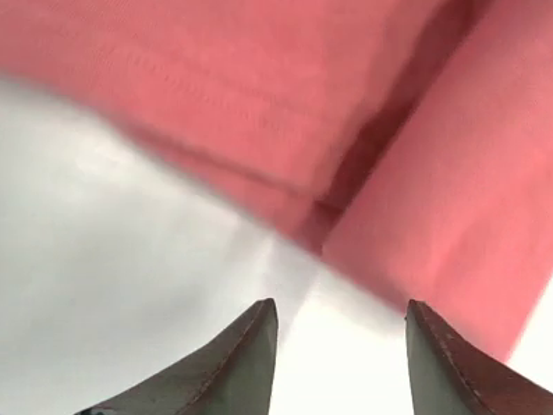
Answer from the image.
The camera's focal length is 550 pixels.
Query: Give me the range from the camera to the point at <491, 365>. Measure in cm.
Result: Approx. 9.1 centimetres.
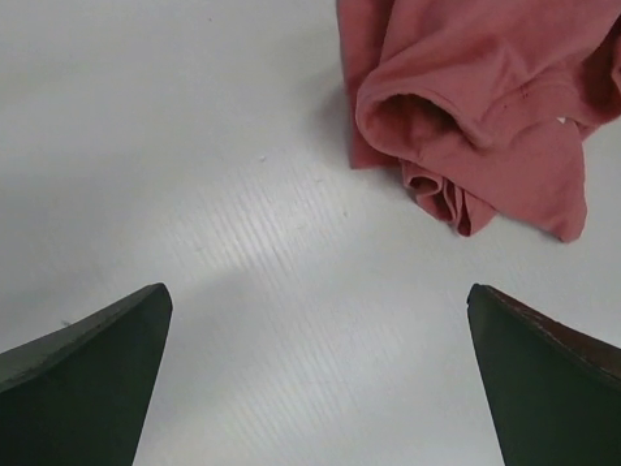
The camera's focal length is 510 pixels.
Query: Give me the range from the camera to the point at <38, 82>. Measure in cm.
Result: Approx. 25.6 centimetres.
